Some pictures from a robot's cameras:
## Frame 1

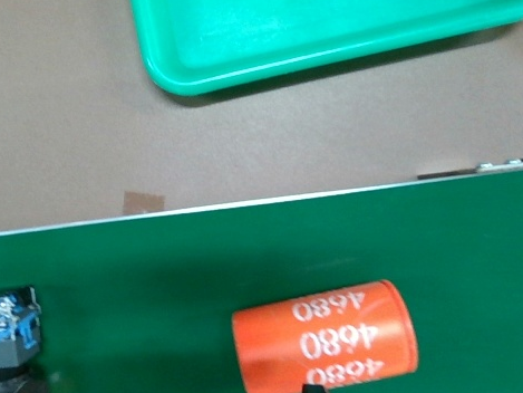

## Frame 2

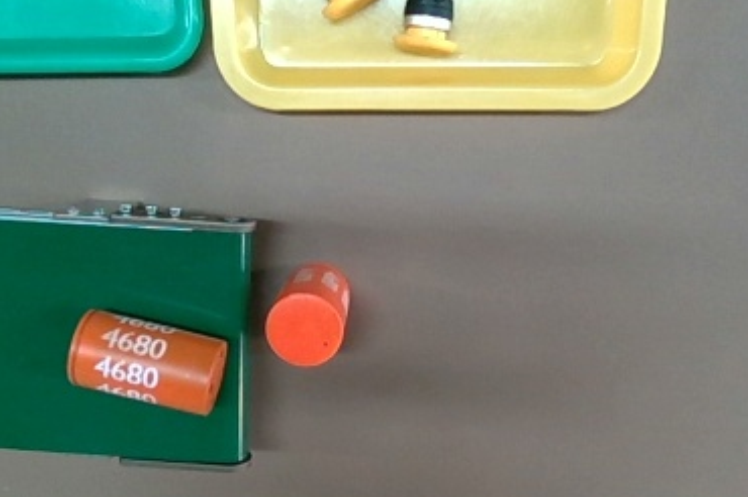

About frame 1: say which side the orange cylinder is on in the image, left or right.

right

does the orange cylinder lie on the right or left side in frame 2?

left

